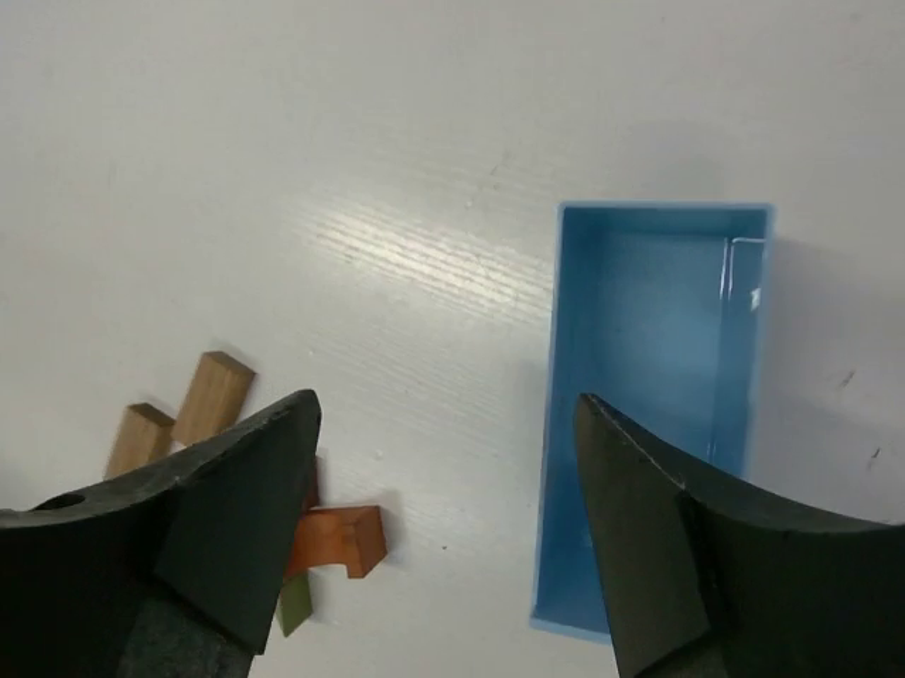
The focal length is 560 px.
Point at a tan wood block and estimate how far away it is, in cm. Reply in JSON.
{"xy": [221, 382], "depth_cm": 33.1}
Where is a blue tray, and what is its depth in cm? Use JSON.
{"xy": [658, 304], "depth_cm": 27.1}
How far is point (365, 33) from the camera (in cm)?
31.1
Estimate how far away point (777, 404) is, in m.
0.257
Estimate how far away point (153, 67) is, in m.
0.354
